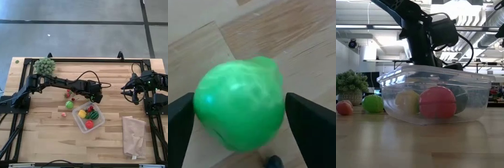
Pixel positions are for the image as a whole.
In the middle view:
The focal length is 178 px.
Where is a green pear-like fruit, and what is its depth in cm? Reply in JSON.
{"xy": [240, 102], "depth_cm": 9.1}
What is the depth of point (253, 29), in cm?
12.6
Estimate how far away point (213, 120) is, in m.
0.09
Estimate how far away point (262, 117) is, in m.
0.09
